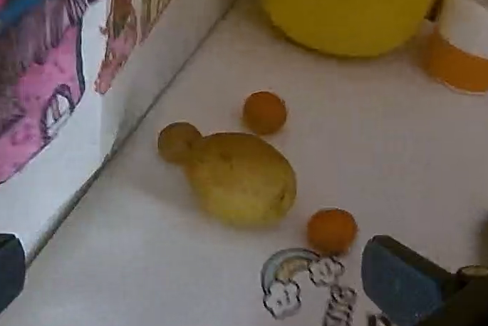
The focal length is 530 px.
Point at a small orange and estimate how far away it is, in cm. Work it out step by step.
Pixel: (266, 113)
Opposite edges: (243, 113), (286, 113)
Apparent size = 286 - 243 = 43 px
Physical size ≈ 3.2 cm
Depth = focal length * physical size / apparent size = 530 * 3.2 / 43 = 39.4 cm
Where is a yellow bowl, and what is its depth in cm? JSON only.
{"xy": [329, 16], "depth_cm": 42.9}
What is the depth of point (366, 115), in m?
0.42
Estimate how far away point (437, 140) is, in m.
0.40
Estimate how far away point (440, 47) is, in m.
0.46
